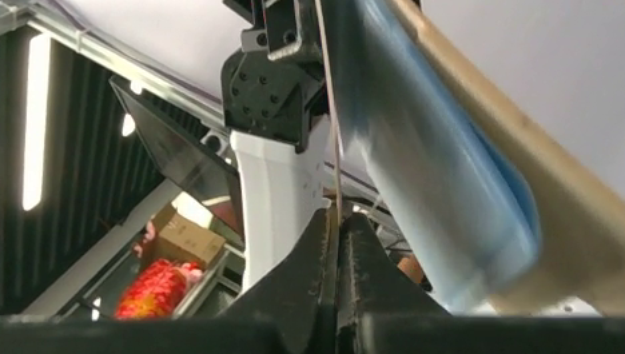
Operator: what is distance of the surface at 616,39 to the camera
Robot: 0.580m
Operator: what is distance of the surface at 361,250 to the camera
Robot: 0.111m
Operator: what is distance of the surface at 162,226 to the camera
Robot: 4.378m
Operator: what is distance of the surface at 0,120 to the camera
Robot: 2.871m
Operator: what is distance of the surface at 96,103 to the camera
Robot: 3.579m
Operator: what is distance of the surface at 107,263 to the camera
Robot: 4.471m
